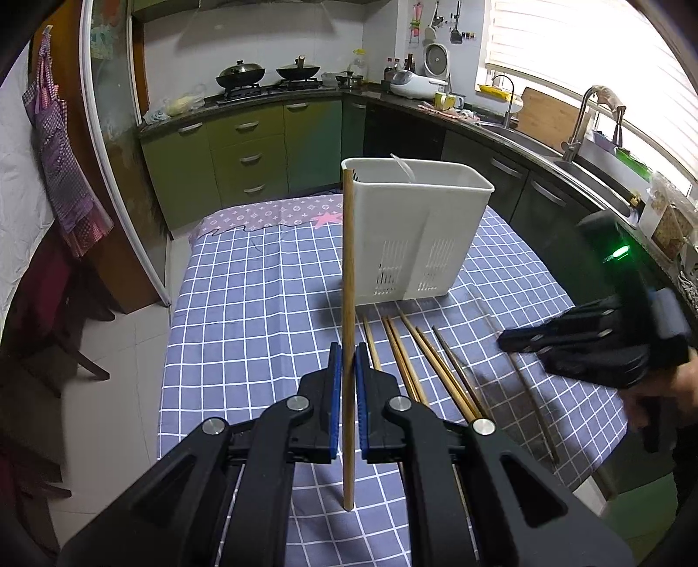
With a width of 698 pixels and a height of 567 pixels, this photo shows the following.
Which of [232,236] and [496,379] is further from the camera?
[232,236]

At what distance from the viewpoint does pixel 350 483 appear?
13.7 cm

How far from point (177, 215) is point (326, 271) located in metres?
1.593

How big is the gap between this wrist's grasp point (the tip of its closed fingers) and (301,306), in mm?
195

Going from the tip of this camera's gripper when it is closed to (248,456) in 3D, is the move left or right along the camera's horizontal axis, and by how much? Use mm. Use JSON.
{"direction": "left", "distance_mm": 26}

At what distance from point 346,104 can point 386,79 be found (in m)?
0.391

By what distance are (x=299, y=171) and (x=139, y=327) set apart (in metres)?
1.394

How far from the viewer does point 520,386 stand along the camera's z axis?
0.802ft

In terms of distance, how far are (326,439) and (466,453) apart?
43mm

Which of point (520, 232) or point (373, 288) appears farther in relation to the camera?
point (520, 232)

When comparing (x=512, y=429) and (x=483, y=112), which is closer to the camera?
(x=512, y=429)

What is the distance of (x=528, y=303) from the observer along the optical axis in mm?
331

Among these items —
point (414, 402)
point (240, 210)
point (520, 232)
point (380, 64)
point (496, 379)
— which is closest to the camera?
point (414, 402)

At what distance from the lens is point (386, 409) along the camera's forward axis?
0.080m

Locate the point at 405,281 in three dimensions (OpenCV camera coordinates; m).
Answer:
(0.067, -0.004, 0.300)

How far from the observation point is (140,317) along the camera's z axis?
111.5 cm

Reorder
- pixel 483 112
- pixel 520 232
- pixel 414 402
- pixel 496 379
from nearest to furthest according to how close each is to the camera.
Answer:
1. pixel 414 402
2. pixel 496 379
3. pixel 520 232
4. pixel 483 112

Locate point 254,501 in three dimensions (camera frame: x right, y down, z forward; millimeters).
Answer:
(-21, 49, 44)

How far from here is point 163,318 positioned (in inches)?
44.42

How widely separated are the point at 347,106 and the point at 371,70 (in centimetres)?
67.5

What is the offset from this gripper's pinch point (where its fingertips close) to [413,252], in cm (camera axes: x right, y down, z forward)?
(6.9, -6.9, 13.5)

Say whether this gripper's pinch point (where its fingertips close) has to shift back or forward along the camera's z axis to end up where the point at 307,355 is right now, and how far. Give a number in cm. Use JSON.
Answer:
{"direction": "forward", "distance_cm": 14.3}

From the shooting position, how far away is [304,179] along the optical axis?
1.768 metres

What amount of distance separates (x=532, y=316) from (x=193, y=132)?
1674 millimetres

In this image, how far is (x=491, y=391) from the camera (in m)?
0.243

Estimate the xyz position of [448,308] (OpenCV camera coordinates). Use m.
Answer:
(0.129, 0.028, 0.322)

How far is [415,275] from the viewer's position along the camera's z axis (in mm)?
294
